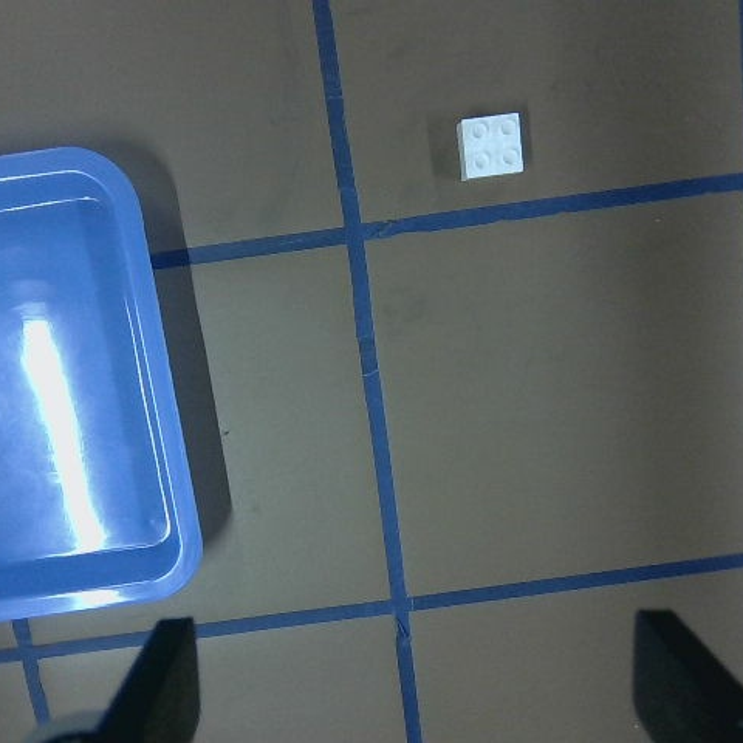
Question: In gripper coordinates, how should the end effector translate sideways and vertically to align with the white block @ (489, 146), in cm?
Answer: Right: 6.0 centimetres; up: 15.4 centimetres.

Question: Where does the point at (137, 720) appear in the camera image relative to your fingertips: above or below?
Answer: Below.

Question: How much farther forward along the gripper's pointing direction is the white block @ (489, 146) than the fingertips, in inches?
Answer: 10.0 inches.

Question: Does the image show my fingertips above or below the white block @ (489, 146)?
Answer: Below.

